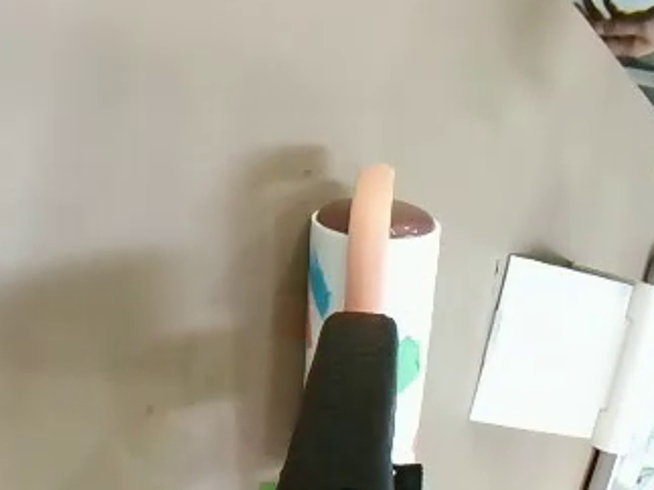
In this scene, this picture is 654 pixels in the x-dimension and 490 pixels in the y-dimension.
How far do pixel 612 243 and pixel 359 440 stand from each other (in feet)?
1.794

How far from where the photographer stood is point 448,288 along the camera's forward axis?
36.7cm

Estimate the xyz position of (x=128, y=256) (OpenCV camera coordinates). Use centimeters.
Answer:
(-5.5, 0.3, 20.1)

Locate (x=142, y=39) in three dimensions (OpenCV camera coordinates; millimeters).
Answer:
(-49, -56, 188)

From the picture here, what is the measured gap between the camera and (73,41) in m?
0.172

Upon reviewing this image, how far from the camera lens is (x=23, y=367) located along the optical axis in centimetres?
17.9

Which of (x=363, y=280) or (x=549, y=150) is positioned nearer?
(x=363, y=280)

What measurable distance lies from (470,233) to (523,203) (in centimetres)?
7.0

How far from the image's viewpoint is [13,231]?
0.555 ft

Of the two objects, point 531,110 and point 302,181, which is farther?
point 531,110

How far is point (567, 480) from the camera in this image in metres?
0.713

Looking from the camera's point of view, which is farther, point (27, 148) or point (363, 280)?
point (363, 280)

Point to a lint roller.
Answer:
[407, 286]

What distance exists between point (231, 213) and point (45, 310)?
0.231 ft

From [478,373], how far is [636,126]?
1.074ft

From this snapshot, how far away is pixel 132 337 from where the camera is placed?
0.681 feet

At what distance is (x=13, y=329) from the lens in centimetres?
17.5

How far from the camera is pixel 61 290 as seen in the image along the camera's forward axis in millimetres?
184
